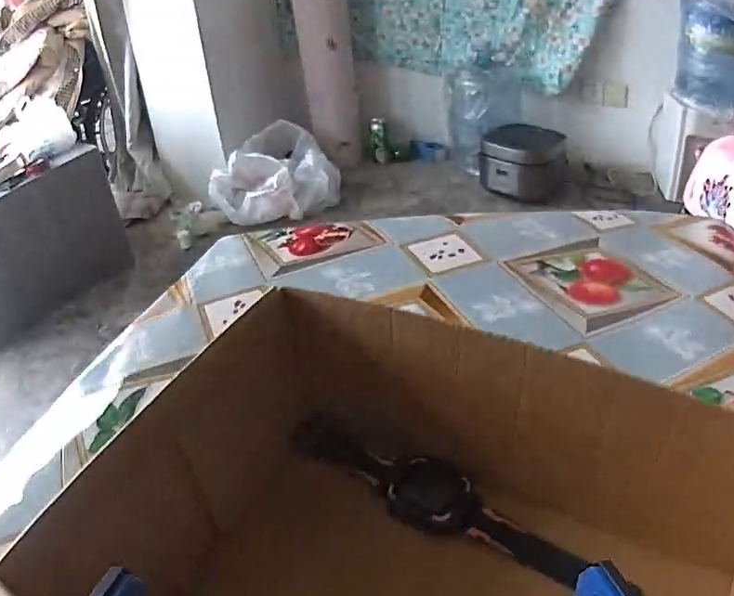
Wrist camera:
range to the spot at x=579, y=175: 1960 millimetres
the fruit-patterned table at x=498, y=304 ↔ the spot at x=484, y=159 distance: 1388 millimetres
depth reading for the black wristwatch: 310 millimetres
open cardboard box in frame: true
